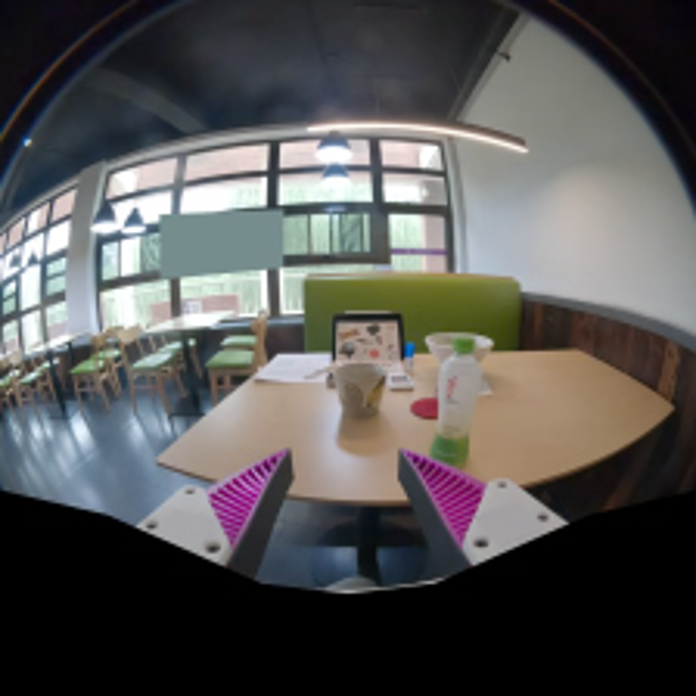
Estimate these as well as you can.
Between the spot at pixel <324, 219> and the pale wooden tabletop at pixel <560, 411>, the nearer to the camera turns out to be the pale wooden tabletop at pixel <560, 411>.
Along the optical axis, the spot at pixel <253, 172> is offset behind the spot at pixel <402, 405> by 7.4 feet.
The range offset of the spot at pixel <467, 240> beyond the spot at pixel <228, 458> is 7.7 feet.
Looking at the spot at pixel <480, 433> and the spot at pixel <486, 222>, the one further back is the spot at pixel <486, 222>.
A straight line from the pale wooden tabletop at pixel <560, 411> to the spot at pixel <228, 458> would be 2.2 feet long.
